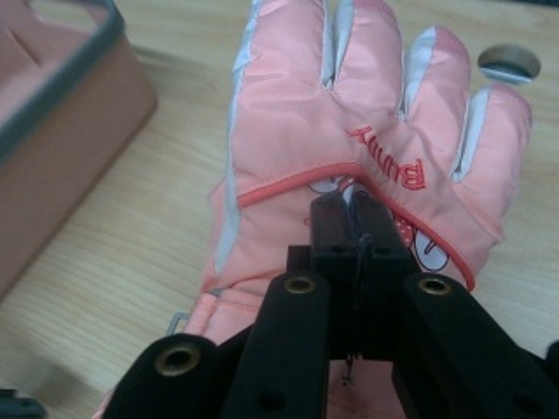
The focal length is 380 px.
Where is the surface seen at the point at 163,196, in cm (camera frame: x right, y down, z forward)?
(-8.9, -1.0, 30.2)

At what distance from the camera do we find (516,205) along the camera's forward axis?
245mm

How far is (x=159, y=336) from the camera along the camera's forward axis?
247 millimetres

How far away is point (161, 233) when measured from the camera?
0.937ft

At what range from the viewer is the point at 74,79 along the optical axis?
264 millimetres

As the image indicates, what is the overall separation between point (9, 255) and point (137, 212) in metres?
0.09

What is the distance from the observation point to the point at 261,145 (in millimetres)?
127

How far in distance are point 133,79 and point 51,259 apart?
0.15 metres

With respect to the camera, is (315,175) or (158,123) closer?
(315,175)

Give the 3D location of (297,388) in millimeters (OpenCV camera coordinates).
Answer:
(2, 23, 49)

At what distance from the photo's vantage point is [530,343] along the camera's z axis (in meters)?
0.20

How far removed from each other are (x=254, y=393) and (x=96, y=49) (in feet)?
0.94

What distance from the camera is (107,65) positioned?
286mm

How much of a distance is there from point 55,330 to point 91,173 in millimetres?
120

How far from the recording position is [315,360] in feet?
0.17

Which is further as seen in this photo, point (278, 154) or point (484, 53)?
point (484, 53)

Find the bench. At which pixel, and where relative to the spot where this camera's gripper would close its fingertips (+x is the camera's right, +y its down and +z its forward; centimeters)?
(510, 60), offset (19.0, -14.0, 21.2)

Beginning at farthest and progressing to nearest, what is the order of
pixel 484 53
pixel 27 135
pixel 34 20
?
1. pixel 34 20
2. pixel 484 53
3. pixel 27 135
